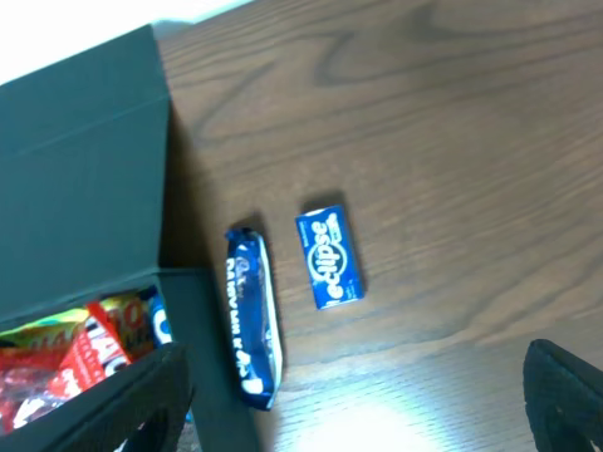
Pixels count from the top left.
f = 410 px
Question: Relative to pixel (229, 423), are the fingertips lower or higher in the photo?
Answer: Higher

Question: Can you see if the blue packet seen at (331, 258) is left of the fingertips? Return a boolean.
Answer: True

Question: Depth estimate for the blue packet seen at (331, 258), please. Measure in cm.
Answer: 32.5

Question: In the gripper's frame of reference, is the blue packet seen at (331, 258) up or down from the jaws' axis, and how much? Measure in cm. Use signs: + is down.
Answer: 8.8

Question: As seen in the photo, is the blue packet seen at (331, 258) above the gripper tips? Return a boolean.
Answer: True

